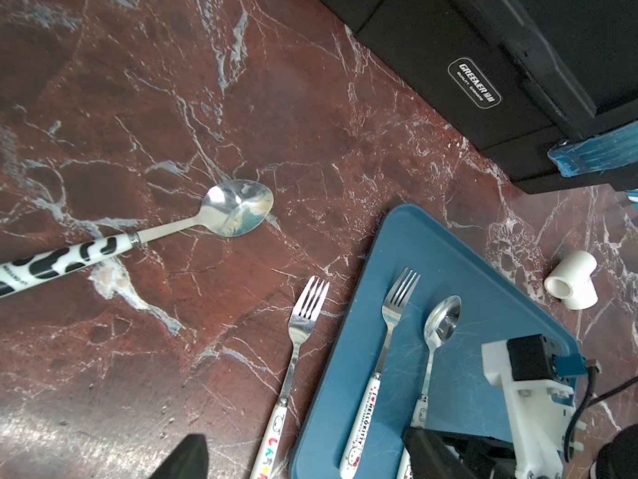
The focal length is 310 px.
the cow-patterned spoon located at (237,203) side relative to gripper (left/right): left
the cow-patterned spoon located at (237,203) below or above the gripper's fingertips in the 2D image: above
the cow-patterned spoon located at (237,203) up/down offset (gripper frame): 3.2 cm up
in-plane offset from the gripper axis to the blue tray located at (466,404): 17.2 cm right, 18.5 cm down
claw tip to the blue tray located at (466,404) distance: 30.8 cm
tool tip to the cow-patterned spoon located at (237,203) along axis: 14.3 cm
